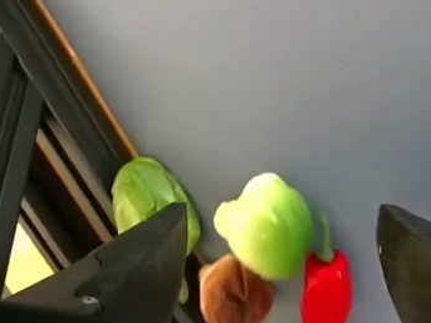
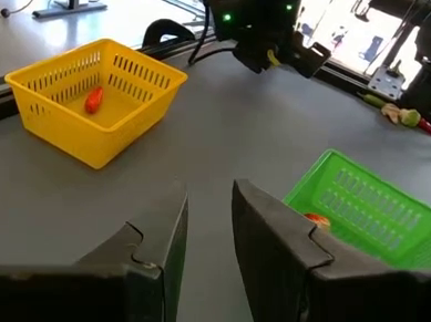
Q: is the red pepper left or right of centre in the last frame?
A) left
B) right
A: A)
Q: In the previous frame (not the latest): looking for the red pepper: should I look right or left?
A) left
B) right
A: B)
